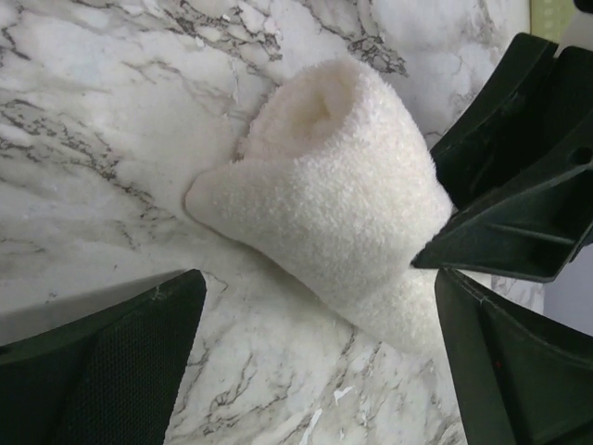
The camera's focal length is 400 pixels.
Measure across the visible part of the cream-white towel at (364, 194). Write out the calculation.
Physical size ≈ 7.5 cm
Endpoints: (305, 284), (413, 121)
Size in the image = √((413 - 305)² + (284 - 121)²) = 196 px
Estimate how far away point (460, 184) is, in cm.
21.0
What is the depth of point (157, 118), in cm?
13.6
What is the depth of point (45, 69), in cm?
11.0
